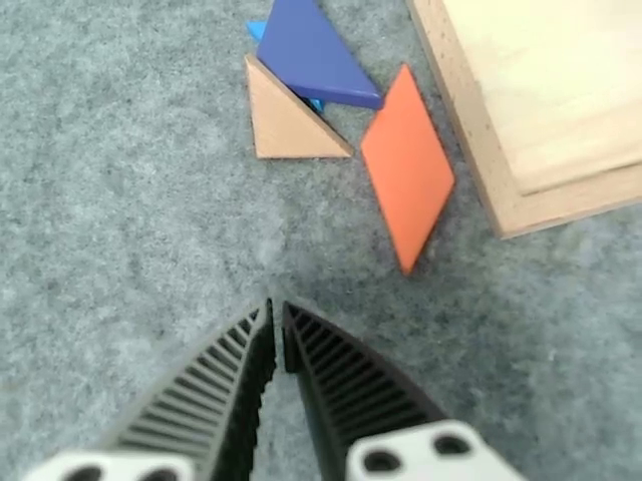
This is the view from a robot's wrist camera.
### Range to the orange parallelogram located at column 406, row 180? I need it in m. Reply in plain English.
The orange parallelogram located at column 406, row 180 is at a depth of 0.14 m.

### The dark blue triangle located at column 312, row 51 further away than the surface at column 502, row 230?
yes

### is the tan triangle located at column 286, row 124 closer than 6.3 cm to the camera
no

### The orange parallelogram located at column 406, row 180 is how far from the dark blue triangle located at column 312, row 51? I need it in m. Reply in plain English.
The distance from the dark blue triangle located at column 312, row 51 to the orange parallelogram located at column 406, row 180 is 0.06 m.

